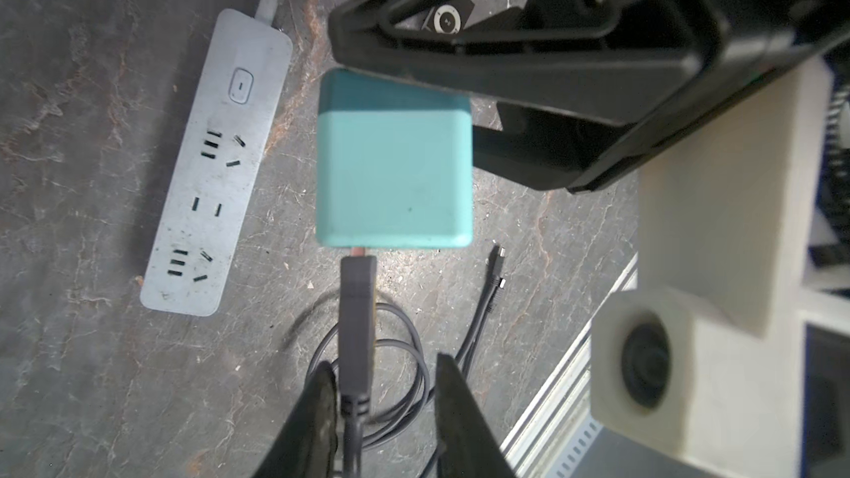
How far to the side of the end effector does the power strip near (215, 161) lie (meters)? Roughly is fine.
0.10 m to the left

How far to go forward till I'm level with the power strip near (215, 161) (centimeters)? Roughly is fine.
approximately 12 cm

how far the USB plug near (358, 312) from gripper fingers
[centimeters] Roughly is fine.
approximately 2 cm

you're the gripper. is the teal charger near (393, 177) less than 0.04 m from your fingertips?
no

